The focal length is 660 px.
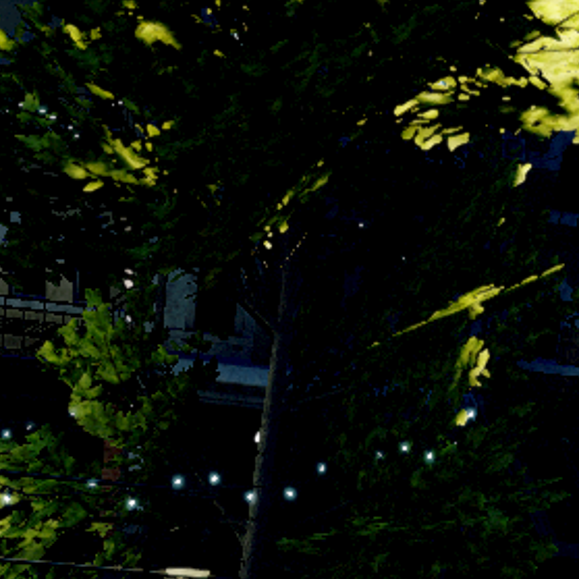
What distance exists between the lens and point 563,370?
1039 cm

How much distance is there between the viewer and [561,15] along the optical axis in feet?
11.7

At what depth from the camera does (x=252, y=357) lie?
10.9 meters

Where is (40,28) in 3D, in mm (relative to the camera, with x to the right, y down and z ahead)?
(-1586, -1769, 4758)

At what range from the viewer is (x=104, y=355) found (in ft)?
26.6

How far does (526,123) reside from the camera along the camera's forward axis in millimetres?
4916

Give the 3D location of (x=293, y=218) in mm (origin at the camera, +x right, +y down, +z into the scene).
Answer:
(102, -686, 6344)

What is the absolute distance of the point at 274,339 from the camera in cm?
713

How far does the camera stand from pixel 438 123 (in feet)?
17.7

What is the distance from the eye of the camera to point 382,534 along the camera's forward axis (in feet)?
19.3

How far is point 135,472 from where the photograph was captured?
21.1ft
